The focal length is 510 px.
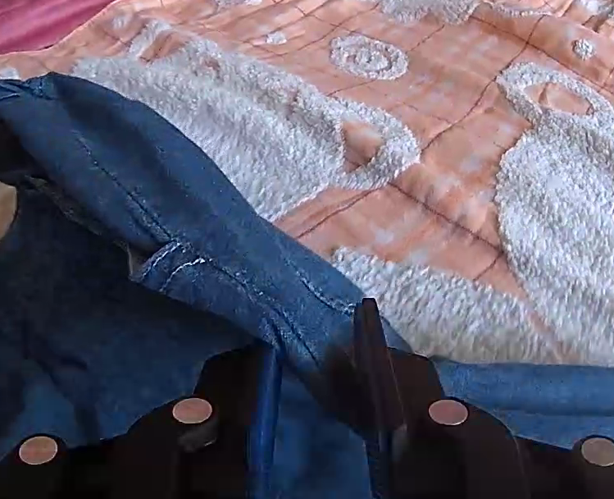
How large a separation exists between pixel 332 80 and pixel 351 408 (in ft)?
0.943

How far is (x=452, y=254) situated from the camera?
242mm

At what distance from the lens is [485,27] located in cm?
39.3

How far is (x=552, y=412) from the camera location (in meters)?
0.143

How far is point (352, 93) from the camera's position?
0.331m

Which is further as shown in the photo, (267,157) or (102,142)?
(267,157)

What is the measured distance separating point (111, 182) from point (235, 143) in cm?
17.1

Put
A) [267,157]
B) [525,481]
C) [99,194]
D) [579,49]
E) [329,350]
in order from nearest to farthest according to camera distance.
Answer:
1. [525,481]
2. [329,350]
3. [99,194]
4. [267,157]
5. [579,49]

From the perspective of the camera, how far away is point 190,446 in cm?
7.4

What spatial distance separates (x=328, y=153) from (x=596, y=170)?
173 millimetres

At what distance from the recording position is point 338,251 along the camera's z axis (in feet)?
0.807

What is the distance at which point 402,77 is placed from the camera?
36.1 centimetres

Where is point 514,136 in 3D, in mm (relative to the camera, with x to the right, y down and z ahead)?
(136, -72, 304)

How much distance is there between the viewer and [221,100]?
0.306m

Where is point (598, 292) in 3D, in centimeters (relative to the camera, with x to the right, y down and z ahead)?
(14.5, 2.5, 22.1)

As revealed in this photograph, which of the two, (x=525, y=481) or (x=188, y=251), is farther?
(x=188, y=251)

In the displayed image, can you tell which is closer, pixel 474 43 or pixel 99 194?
pixel 99 194

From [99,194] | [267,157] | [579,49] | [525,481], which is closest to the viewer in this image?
[525,481]

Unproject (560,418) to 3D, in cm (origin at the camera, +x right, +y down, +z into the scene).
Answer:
(8.1, 5.7, 14.2)

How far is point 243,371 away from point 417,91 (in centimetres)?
29.9

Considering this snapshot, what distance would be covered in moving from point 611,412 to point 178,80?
317 millimetres

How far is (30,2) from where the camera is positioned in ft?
1.325

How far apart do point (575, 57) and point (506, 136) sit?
138 millimetres
